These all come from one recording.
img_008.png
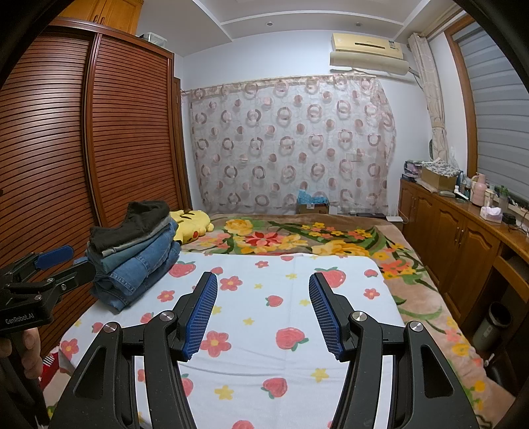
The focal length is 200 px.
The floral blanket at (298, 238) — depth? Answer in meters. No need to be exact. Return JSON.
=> {"result_m": 1.2}
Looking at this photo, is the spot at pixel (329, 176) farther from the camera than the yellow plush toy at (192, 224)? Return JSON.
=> {"result": true}
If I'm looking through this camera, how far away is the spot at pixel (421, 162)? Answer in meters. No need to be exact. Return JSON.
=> {"result_m": 1.8}
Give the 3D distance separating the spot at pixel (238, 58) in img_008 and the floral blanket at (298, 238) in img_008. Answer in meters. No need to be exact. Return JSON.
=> {"result_m": 2.1}
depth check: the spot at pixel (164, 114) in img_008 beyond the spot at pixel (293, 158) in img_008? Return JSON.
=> {"result": false}
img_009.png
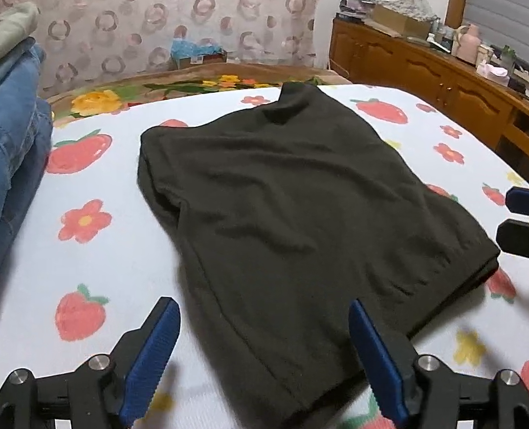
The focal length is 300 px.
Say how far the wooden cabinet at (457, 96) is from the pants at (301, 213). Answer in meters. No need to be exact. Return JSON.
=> {"result_m": 1.4}
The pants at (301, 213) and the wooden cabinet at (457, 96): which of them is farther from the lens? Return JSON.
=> {"result": "wooden cabinet"}
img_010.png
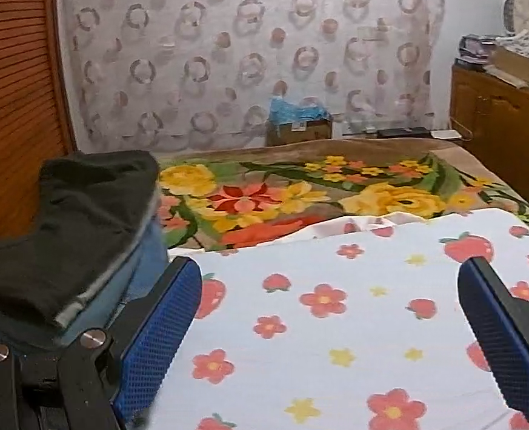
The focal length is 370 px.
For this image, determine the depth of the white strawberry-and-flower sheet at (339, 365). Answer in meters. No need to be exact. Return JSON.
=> {"result_m": 0.3}
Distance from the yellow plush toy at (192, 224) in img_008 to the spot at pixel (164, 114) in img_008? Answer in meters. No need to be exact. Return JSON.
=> {"result_m": 0.7}
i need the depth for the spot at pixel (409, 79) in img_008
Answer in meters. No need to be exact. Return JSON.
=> {"result_m": 1.6}
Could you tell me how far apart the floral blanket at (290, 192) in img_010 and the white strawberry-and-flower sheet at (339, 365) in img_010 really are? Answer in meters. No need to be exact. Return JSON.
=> {"result_m": 0.9}
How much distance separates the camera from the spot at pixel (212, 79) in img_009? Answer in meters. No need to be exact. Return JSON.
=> {"result_m": 1.2}
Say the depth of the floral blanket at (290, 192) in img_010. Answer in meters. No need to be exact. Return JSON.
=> {"result_m": 1.2}
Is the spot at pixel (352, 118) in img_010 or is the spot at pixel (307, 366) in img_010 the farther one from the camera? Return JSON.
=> {"result": "spot at pixel (352, 118) in img_010"}
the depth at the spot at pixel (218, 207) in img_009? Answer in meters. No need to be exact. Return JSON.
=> {"result_m": 0.2}
